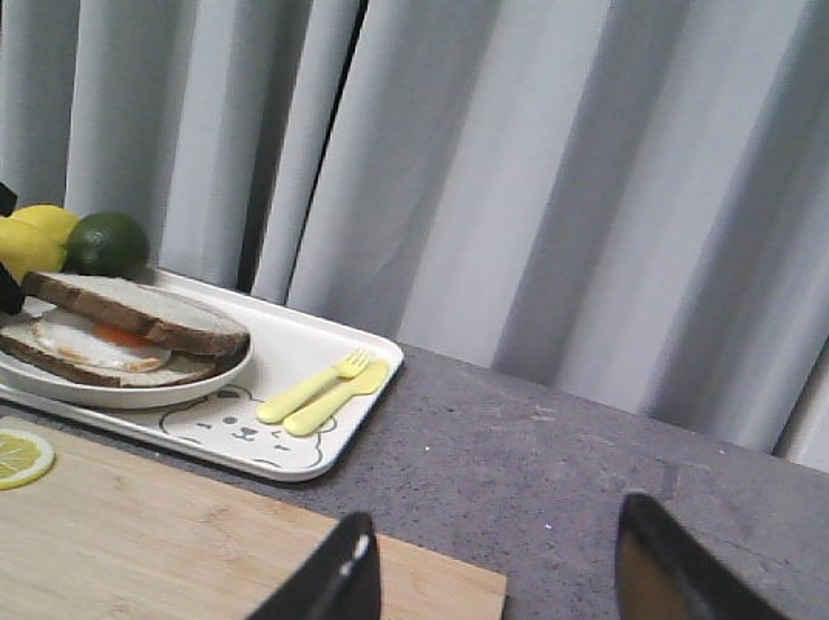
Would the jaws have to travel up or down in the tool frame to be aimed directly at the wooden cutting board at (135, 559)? down
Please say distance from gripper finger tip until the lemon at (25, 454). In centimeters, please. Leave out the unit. 41.9
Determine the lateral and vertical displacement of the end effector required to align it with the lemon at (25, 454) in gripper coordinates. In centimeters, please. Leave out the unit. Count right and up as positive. -27.0, -13.7
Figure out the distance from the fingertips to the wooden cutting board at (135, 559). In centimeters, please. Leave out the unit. 34.1
